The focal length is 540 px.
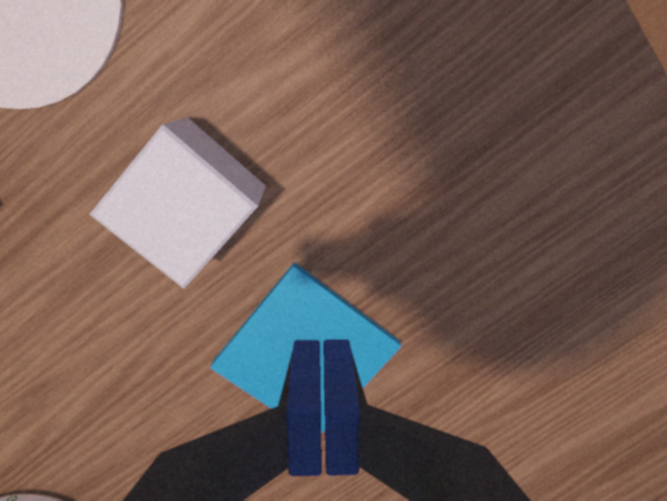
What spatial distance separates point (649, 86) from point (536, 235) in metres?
0.080

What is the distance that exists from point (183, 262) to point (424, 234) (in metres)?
0.112

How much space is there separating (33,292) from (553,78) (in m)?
0.256

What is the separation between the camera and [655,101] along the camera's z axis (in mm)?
241

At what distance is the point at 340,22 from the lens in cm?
22.5

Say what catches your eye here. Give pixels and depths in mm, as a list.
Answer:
- tile (291,320): 257 mm
- cube (179,200): 199 mm

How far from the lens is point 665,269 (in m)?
0.266

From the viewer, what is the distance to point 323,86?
9.15 inches

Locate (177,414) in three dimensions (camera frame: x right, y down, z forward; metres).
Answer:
(-0.080, 0.085, 0.277)

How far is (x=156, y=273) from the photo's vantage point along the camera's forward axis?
0.254 m

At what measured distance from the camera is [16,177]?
0.779 ft

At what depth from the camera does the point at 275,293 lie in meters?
0.252

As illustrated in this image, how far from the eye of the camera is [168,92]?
23.0 cm

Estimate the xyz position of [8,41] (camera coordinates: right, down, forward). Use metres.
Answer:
(-0.132, -0.085, 0.217)
